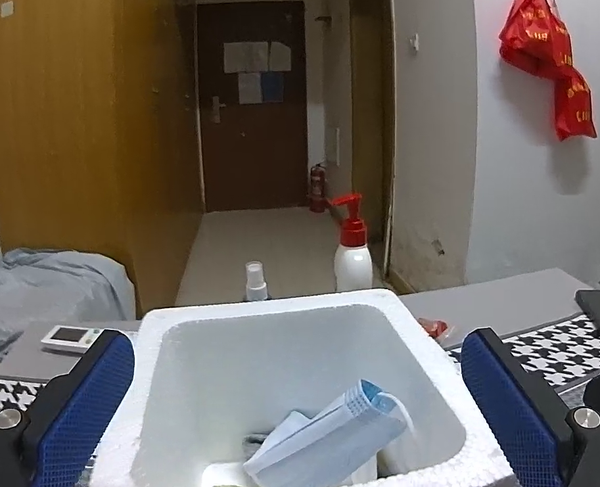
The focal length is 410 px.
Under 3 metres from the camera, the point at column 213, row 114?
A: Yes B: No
B
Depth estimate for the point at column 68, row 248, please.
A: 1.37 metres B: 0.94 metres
A
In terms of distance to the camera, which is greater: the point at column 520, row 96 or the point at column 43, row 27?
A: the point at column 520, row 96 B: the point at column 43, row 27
A
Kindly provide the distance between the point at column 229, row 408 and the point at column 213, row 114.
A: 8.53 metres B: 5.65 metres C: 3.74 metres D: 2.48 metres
C
